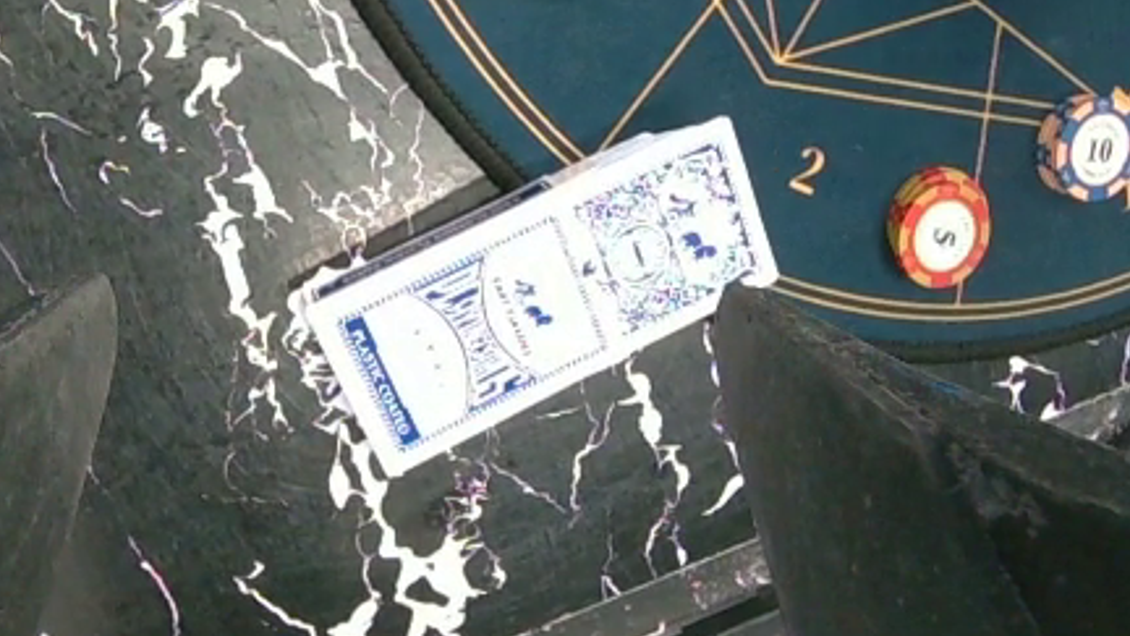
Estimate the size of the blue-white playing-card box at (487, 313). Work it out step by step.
Real size ≈ 14.9 cm
Edge pixels: (343, 386), (750, 183)
Apparent size = √((750 - 343)² + (386 - 183)²) = 455 px
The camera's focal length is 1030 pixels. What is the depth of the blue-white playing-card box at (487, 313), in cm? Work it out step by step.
Depth = focal length · real size / apparent size = 1030 · 14.9 / 455 = 33.7 cm
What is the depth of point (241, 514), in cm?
34.4
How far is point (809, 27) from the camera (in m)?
0.361
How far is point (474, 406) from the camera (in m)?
0.336
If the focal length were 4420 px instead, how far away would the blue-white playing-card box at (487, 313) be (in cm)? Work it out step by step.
Depth = focal length · real size / apparent size = 4420 · 14.9 / 455 = 144.7 cm
